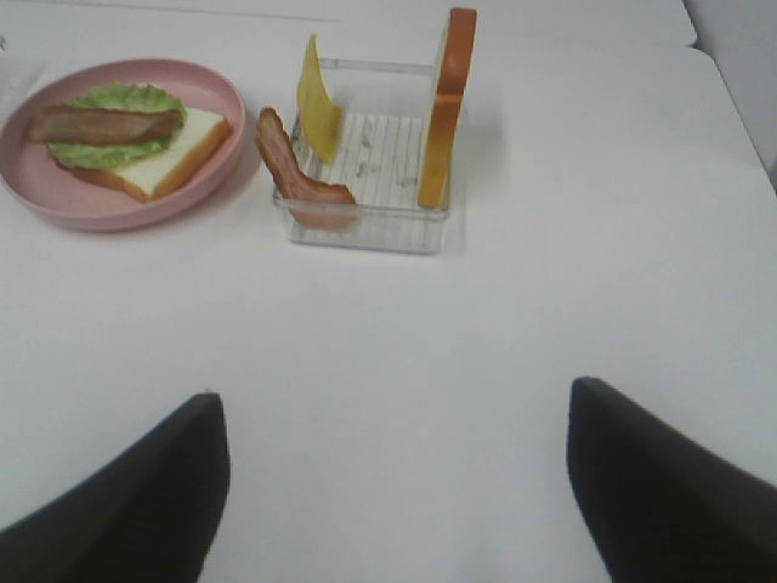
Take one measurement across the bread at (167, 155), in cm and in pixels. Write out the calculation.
Physical size ≈ 11.4 cm
Edge pixels: (107, 187), (229, 124)
Size in the image = √((229 - 107)² + (187 - 124)²) = 137 px
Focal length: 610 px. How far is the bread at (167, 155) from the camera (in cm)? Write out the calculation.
Depth = focal length · physical size / size in the image = 610 · 11.4 / 137 = 50.8 cm
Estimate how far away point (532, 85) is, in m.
0.612
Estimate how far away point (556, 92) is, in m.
0.605
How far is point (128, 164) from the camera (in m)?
0.491
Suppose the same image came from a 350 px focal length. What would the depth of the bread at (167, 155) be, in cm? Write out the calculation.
Depth = focal length · physical size / size in the image = 350 · 11.4 / 137 = 29.1 cm
